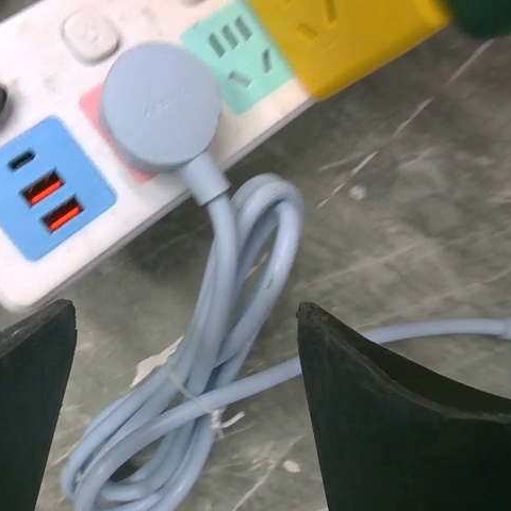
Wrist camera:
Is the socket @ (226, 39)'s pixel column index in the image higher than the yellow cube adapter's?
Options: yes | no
no
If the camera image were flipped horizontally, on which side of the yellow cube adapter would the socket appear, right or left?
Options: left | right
right
